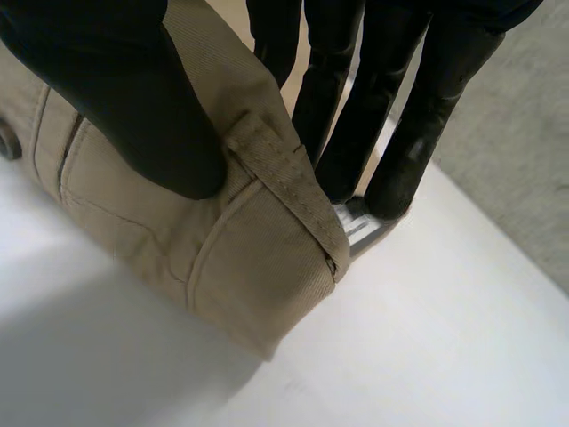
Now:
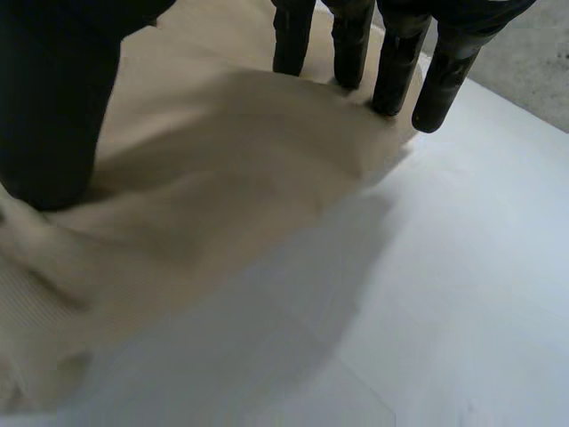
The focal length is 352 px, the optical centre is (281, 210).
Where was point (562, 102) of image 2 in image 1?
[442, 146]
